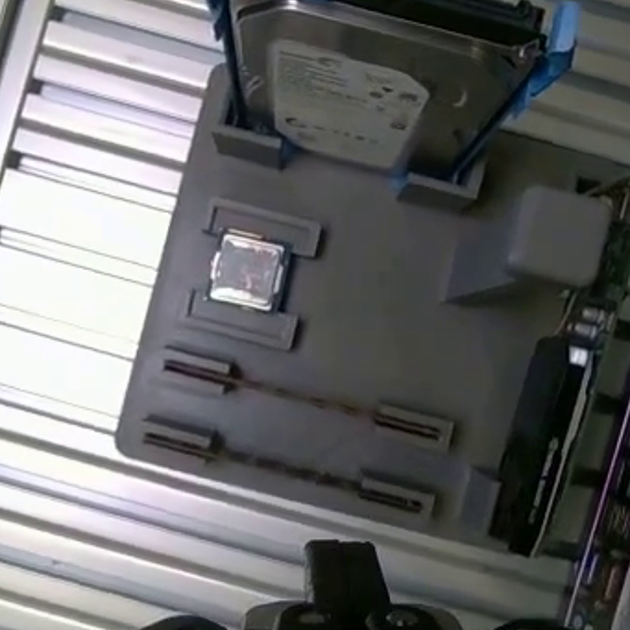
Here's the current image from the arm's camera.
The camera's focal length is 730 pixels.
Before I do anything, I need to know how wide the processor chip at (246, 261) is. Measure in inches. 1.4 inches.
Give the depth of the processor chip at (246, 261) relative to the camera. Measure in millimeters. 355 millimeters.
